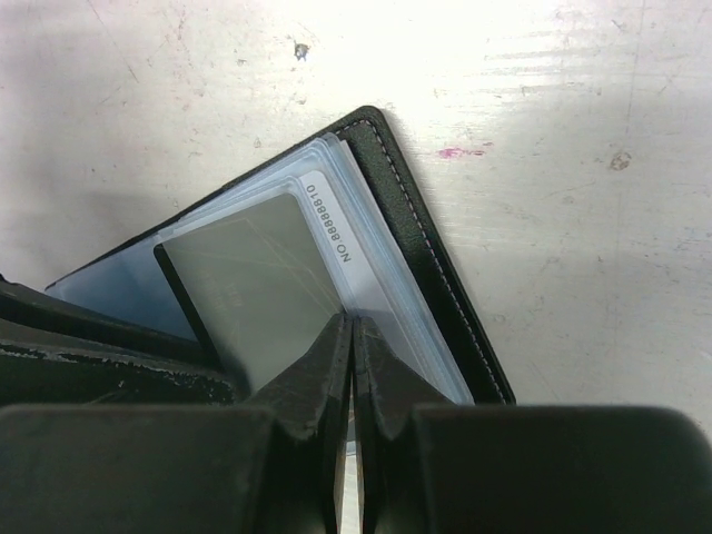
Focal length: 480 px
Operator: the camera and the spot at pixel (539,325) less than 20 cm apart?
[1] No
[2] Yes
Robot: 2
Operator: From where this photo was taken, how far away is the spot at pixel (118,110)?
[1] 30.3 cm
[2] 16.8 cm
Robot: 2
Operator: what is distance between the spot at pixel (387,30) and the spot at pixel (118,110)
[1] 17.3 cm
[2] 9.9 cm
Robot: 2
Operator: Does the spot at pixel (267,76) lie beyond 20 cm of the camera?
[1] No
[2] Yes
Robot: 1
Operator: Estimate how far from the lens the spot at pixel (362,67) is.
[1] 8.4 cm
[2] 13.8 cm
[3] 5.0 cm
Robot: 2
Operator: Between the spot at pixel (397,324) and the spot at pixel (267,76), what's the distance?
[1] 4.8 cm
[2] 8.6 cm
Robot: 2
